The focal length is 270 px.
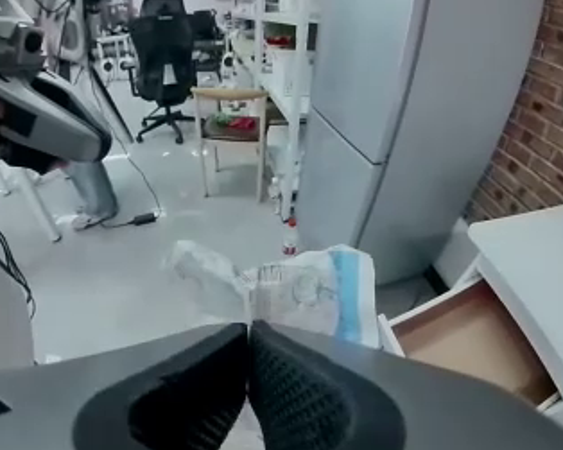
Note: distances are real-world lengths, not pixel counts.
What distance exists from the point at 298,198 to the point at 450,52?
40.32 inches

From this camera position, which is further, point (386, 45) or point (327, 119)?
point (327, 119)

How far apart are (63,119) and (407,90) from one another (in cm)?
75.7

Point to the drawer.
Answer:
[493,343]

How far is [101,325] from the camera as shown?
3.407 feet

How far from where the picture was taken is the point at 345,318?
14.8cm

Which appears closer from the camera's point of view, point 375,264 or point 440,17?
point 440,17

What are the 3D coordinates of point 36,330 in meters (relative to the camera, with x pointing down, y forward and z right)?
(0.532, 0.933, -1.086)

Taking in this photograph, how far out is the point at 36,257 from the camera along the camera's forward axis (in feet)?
3.917

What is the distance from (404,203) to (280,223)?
829mm

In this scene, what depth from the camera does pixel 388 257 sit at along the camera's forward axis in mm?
1201

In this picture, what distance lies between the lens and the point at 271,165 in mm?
1899

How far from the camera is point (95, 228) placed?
4.640ft

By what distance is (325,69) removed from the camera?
95.6 cm

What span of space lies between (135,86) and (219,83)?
5.687 feet

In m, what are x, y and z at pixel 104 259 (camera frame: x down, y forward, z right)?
(0.208, 1.282, -0.935)

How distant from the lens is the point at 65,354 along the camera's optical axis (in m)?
0.906

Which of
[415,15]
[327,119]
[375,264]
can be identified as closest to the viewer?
[415,15]
